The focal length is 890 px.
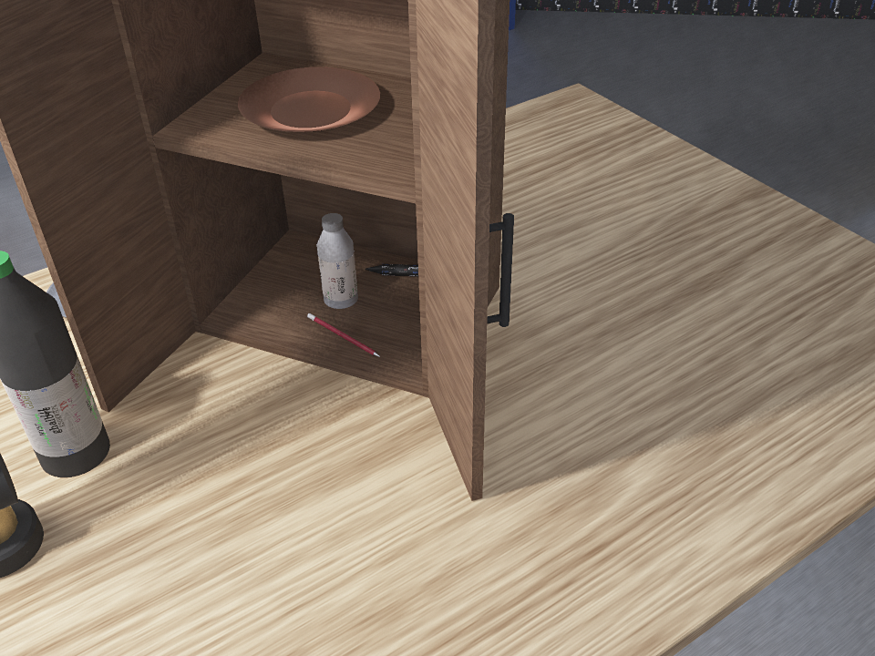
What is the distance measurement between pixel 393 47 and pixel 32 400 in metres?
0.648

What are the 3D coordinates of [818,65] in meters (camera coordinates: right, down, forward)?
(1.600, -1.106, 3.757)

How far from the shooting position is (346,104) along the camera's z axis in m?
1.174

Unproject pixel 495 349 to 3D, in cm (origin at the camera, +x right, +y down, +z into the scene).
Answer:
(8.4, 3.1, 130.3)

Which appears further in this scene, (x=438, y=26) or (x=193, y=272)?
(x=193, y=272)

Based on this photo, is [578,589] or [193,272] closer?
[578,589]

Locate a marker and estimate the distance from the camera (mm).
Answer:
[396,270], 1400 mm

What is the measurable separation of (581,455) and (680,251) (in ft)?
1.604

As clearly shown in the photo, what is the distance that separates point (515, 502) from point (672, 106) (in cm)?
276.7

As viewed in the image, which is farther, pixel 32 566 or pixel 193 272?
pixel 193 272

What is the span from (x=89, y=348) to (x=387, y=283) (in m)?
0.456

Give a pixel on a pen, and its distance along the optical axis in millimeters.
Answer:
(343, 334), 1298 millimeters

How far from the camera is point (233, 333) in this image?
1.313 meters

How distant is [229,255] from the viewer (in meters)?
1.360

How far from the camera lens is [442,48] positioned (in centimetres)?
81.3

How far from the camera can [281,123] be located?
113.7cm

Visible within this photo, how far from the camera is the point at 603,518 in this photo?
107.1 cm

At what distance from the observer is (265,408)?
1219 mm

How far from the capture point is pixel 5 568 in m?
1.013
